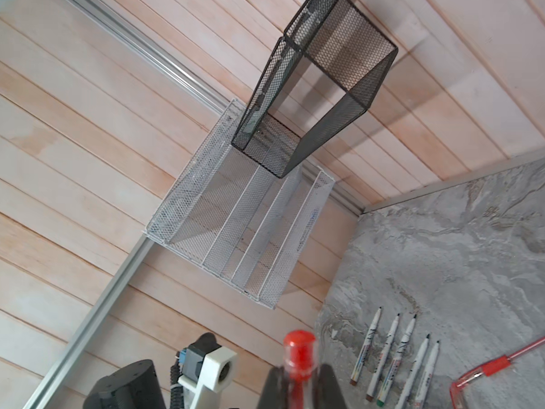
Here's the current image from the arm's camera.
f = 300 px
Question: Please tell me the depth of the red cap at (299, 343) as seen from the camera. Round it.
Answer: 9 cm

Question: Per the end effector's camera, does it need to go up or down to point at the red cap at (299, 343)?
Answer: up

